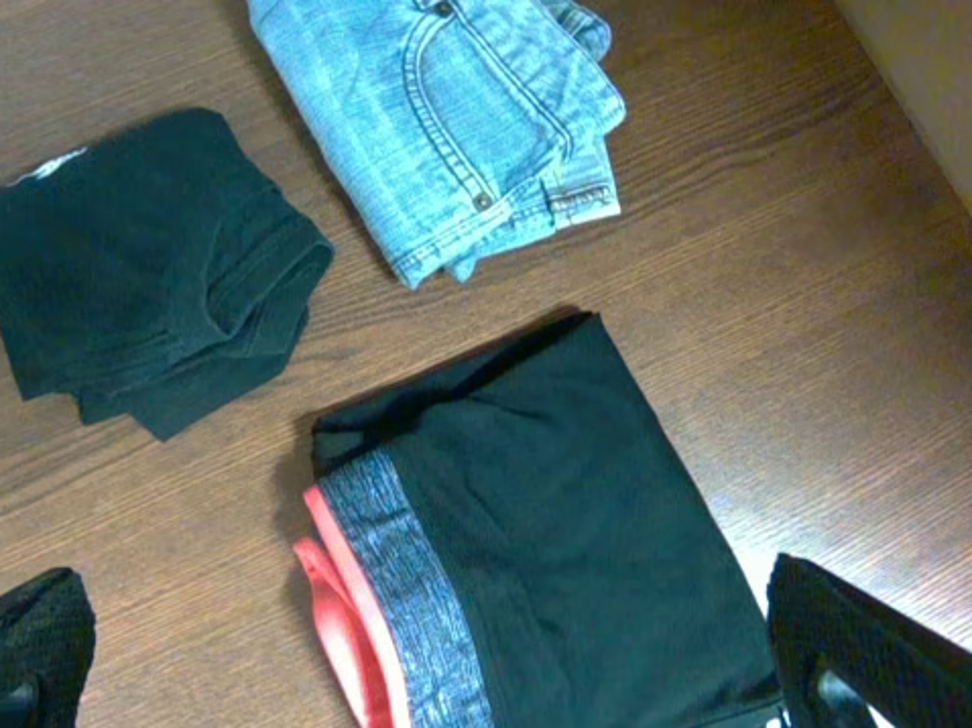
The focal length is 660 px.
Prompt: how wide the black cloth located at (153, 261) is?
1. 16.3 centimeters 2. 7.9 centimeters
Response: 1. 16.3 centimeters

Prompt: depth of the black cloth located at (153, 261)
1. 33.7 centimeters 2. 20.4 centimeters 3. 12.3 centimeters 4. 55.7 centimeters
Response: 1. 33.7 centimeters

